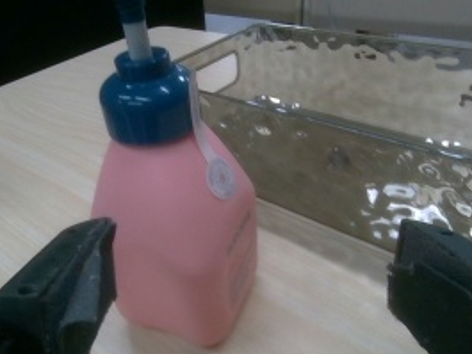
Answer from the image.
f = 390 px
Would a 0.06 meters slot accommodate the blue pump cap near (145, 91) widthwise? Yep.
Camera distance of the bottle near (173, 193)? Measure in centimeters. 14.7 centimeters.
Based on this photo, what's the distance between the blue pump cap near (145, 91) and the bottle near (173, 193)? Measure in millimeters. 38 millimeters.
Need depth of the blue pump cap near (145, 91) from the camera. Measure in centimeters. 13.5 centimeters.
